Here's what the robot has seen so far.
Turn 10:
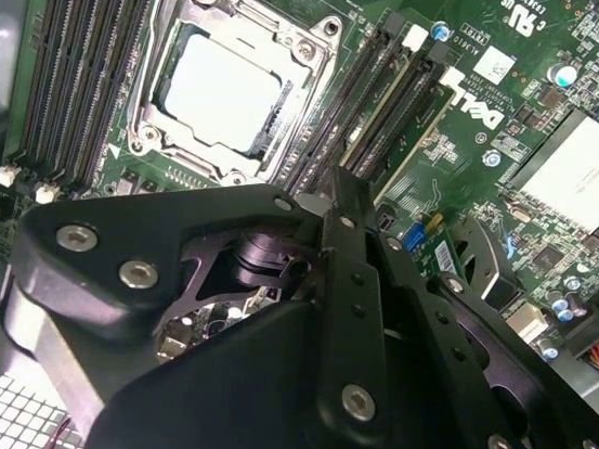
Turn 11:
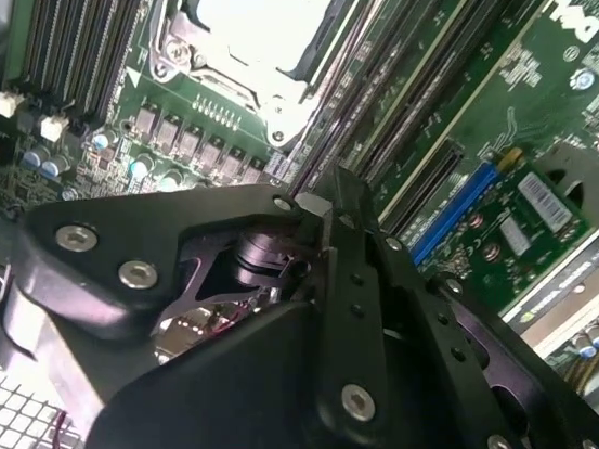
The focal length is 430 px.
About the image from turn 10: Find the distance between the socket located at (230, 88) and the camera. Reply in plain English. It's 0.186 m away.
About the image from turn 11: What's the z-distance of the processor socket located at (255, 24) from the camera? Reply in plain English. Estimated at 0.161 m.
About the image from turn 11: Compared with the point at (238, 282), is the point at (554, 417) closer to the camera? yep
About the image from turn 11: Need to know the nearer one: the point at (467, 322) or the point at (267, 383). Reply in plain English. The point at (267, 383) is nearer the lens.
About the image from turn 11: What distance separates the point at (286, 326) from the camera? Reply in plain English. It's about 0.083 m away.
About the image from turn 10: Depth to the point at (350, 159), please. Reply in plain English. It's roughly 0.202 m from the lens.
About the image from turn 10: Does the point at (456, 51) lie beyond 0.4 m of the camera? nope
